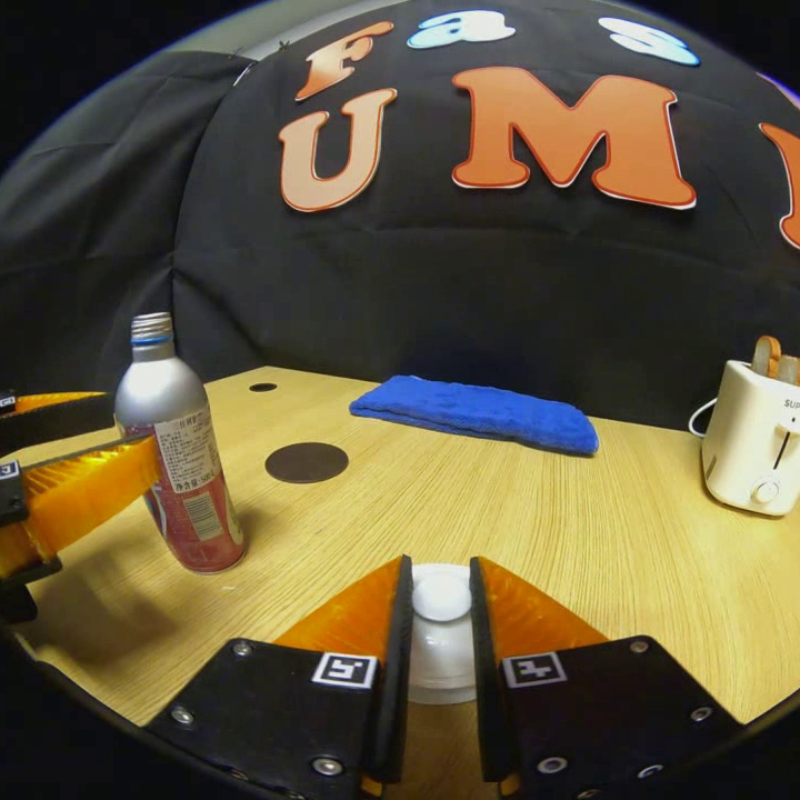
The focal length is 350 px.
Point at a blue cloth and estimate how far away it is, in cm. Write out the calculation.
Location: (485, 412)
Edges: (368, 392), (595, 431)
Apparent size = sqrt((595 - 368)^2 + (431 - 392)^2) = 230 px
True size ≈ 37.4 cm
Depth = focal length * true size / apparent size = 350 * 37.4 / 230 = 56.9 cm
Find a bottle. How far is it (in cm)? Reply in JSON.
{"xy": [163, 407], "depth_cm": 16.3}
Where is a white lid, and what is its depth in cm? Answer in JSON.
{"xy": [440, 653], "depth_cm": 9.6}
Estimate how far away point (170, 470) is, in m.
0.17
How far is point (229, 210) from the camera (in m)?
0.67
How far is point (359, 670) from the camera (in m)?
0.06
